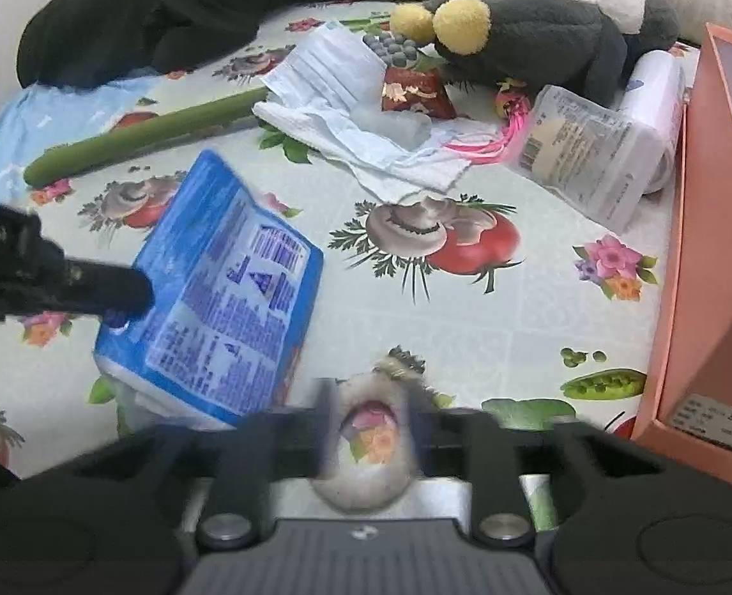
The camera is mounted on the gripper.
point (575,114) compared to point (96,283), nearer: point (96,283)
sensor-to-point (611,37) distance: 36.4 cm
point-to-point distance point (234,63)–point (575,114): 43.2 cm
